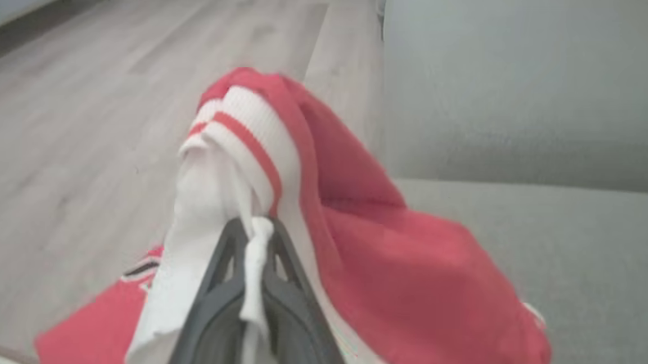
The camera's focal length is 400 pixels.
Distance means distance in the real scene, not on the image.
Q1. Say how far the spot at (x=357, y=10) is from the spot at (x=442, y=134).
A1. 174.2 cm

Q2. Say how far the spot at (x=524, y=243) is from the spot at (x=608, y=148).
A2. 26.6 cm

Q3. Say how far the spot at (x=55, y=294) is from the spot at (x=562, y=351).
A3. 81.1 cm

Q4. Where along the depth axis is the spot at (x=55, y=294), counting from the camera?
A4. 69.9 cm

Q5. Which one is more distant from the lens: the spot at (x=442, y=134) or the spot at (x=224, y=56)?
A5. The spot at (x=224, y=56)

